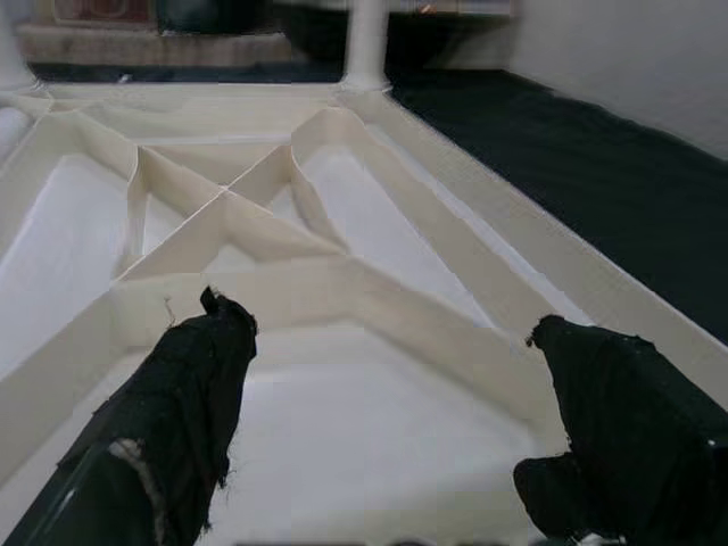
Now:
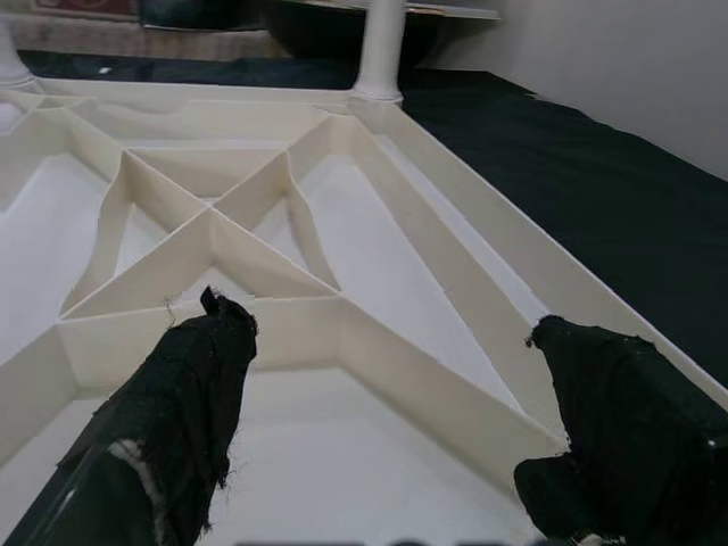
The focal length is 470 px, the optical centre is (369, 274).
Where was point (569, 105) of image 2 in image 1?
[586, 101]
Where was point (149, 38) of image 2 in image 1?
[167, 45]
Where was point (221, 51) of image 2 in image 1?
[237, 56]
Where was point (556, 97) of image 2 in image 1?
[573, 93]
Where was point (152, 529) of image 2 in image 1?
on the gripper
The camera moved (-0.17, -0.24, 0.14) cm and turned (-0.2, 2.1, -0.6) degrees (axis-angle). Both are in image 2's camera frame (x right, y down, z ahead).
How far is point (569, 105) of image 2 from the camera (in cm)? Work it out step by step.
Same point in image 1: (586, 101)
Lens distortion: small
Corrected for the turn = (586, 101) rotated by (0.2, -2.1, 0.6) degrees = (567, 104)
Parallax in x = 567 − 569 = -2 px, too small to triangulate
Depth by eye ≈ 66.6 cm
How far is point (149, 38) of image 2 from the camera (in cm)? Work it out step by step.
Same point in image 1: (167, 45)
Lens distortion: small
Corrected for the turn = (167, 45) rotated by (0.2, -2.1, 0.6) degrees = (148, 37)
Parallax in x = 148 − 149 = -1 px, too small to triangulate
Depth by eye ≈ 87.7 cm
